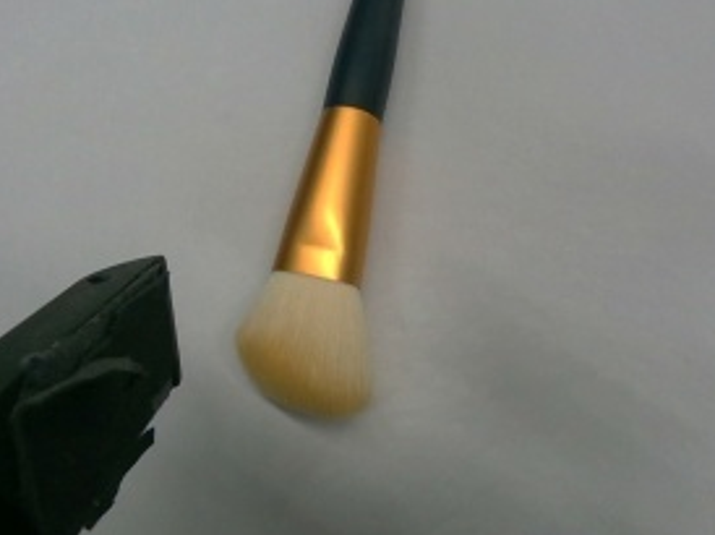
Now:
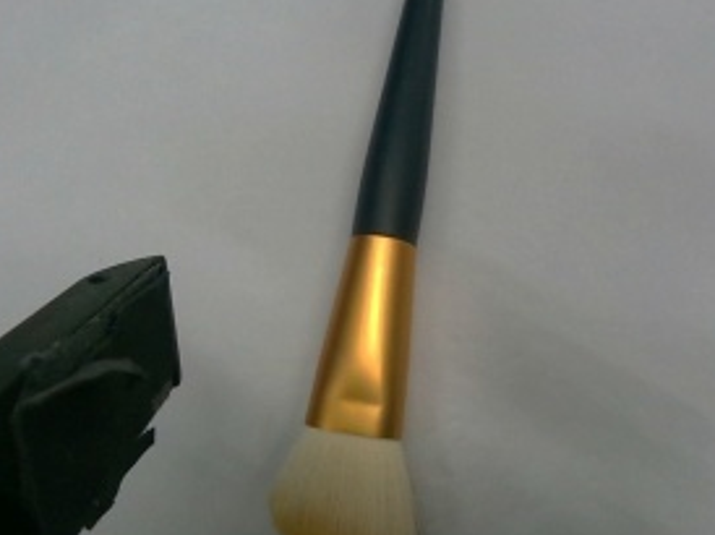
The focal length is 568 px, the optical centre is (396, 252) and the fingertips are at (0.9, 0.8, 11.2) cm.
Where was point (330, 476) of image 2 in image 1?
[295, 311]
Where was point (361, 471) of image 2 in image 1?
[322, 307]
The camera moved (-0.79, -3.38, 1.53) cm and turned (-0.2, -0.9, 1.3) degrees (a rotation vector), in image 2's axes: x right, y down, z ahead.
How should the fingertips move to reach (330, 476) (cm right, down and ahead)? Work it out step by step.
Same point in image 1: (295, 311)
Lens distortion: small
With the camera's turn undone = (295, 311) rotated by (0.2, 0.9, -1.3) degrees = (306, 311)
Parallax in y = 311 − 476 = -165 px
Pixels from centre = 311 − 252 = 59 px
Depth = (focal length × move down − pixels from centre × move ahead) ÷ parallax = (568 × (-3.38) − 59 × 1.53) ÷ (-165) = (-1919.84 − 90.27) ÷ (-165) = -2010.11 ÷ (-165) = 12.2 cm
Right of the camera = (x − centre x) × depth ÷ focal length = (330 − 396) × 12.2 ÷ 568 = -1.4 cm
Down from the camera = (y − centre y) × depth ÷ focal length = (476 − 252) × 12.2 ÷ 568 = 4.8 cm
From the fingertips = (right, down, depth) − fingertips = (-1.4, 4.8, 12.2) − (0.9, 0.8, 11.2) = (-2.3, 4.0, 1.0) cm
Between the fingers? no
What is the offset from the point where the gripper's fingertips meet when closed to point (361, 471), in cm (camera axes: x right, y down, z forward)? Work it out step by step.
Same point in image 1: (322, 307)
Lens distortion: small
With the camera's turn undone = (322, 307) rotated by (0.2, 0.9, -1.3) degrees = (332, 306)
Parallax in y = 306 − 471 = -165 px
Pixels from centre = 306 − 252 = 54 px
Depth = (focal length × move down − pixels from centre × move ahead) ÷ parallax = (568 × (-3.38) − 54 × 1.53) ÷ (-165) = (-1919.84 − 82.62) ÷ (-165) = -2002.46 ÷ (-165) = 12.1 cm
Right of the camera = (x − centre x) × depth ÷ focal length = (361 − 396) × 12.1 ÷ 568 = -0.7 cm
Down from the camera = (y − centre y) × depth ÷ focal length = (471 − 252) × 12.1 ÷ 568 = 4.7 cm
From the fingertips = (right, down, depth) − fingertips = (-0.7, 4.7, 12.1) − (0.9, 0.8, 11.2) = (-1.6, 3.9, 0.9) cm
Between the fingers? no
